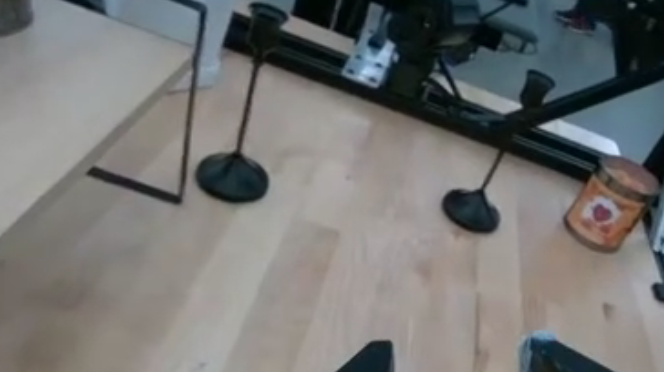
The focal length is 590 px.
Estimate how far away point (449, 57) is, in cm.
78.7
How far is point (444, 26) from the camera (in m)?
0.72
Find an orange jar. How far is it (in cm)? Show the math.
Location: (621, 192)
Edges: (585, 244), (638, 165)
Size in pixels = √((638 - 585)² + (244 - 165)²) = 95 px
Actual size ≈ 11.0 cm
Depth = focal length × actual size / size in pixels = 590 × 11.0 / 95 = 68.3 cm
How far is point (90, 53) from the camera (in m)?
0.38
